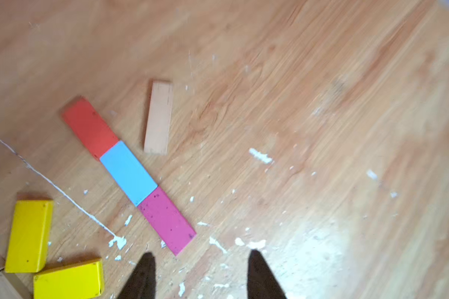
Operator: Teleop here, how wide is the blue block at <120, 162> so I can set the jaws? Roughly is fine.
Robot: 3 cm
